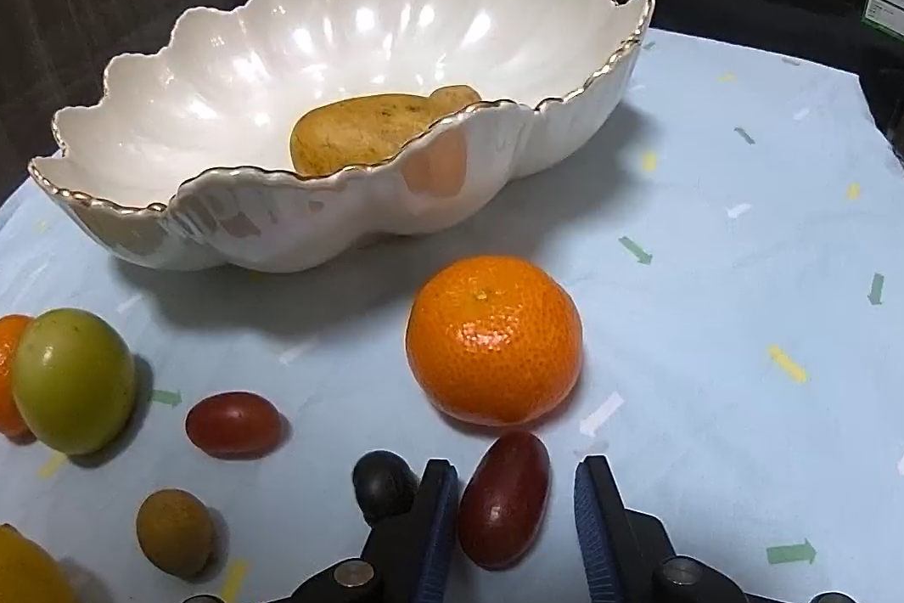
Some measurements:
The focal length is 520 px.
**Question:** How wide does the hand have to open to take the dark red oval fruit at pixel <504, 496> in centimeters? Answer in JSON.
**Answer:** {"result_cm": 1.8}

